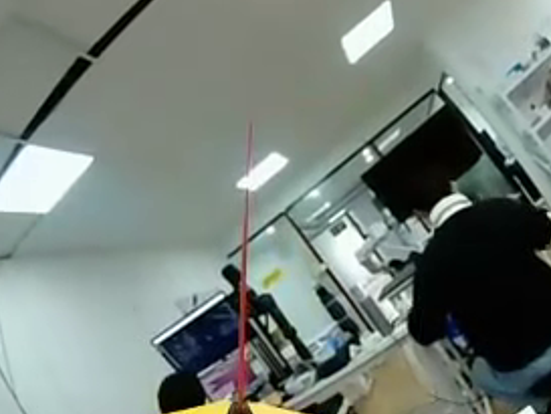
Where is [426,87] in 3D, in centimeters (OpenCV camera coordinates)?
(224.4, -175.1, 583.4)

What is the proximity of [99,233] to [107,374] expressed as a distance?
1.336m

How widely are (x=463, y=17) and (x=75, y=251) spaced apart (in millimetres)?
4935

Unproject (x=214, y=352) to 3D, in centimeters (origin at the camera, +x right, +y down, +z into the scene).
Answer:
(-36.8, 90.2, 251.9)

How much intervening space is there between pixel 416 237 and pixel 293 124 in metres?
1.911

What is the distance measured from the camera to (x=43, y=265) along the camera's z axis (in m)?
3.185

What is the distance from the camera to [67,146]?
2.366 metres

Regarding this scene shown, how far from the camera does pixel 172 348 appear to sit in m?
2.543

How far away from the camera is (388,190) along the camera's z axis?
2201 millimetres

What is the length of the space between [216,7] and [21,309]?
246.8 cm

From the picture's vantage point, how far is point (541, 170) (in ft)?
13.610

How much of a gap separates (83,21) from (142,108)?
0.922 m

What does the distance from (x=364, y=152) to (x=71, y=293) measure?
14.104 ft

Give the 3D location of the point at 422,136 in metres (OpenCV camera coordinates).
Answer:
(0.758, -0.363, 2.075)

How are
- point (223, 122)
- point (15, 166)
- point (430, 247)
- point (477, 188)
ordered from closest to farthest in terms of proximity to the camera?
point (430, 247) → point (15, 166) → point (223, 122) → point (477, 188)

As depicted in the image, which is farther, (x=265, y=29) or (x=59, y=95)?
(x=265, y=29)

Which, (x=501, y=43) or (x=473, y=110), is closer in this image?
(x=501, y=43)

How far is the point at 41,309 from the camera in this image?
283.6cm

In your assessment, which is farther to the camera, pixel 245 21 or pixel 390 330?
pixel 245 21

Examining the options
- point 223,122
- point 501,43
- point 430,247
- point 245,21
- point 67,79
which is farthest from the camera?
point 501,43

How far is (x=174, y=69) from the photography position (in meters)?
2.454

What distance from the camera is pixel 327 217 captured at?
5.916 m

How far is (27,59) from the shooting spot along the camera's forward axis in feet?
5.289
